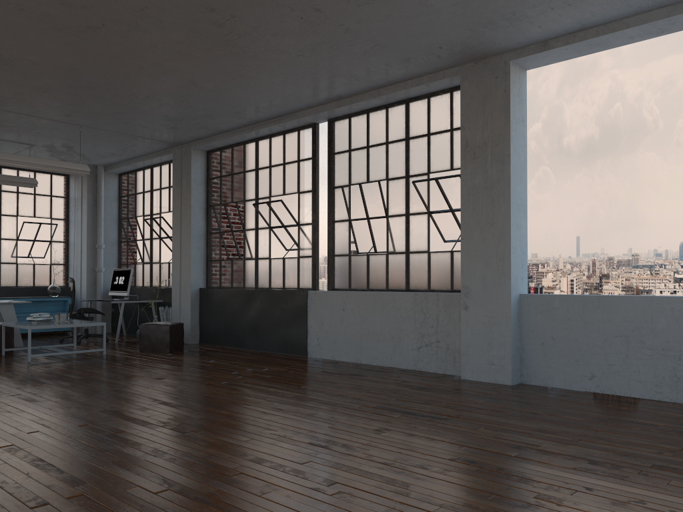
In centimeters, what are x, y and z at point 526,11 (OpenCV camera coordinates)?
(154, -218, 493)

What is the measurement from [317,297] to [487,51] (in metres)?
3.66

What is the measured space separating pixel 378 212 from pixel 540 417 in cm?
357

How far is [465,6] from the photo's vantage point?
4.84 m

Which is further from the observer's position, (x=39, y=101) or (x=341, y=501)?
(x=39, y=101)

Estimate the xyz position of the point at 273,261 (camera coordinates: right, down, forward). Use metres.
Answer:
(-0.99, -0.16, 8.64)

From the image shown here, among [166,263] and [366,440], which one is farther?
[166,263]

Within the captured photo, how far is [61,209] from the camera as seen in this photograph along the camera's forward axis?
11.8m

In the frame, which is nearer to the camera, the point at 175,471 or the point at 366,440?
the point at 175,471

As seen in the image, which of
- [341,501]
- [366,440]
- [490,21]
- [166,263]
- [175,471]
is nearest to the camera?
[341,501]

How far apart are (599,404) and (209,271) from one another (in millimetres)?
6573

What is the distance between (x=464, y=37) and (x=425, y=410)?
339cm

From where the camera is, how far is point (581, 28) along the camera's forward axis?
525 centimetres

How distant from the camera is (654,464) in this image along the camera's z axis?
3262mm

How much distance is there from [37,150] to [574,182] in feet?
94.4

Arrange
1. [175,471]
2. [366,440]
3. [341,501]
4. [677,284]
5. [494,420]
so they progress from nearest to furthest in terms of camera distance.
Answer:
[341,501], [175,471], [366,440], [494,420], [677,284]

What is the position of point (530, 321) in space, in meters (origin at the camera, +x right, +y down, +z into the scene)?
(1.85, 0.48, 5.80)

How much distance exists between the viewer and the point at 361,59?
19.7 feet

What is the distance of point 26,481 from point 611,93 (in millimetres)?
33049

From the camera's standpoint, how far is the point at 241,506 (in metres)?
2.64

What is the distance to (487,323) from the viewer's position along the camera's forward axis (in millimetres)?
5919

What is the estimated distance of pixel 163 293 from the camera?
10401 millimetres

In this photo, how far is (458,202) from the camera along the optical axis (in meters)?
6.45
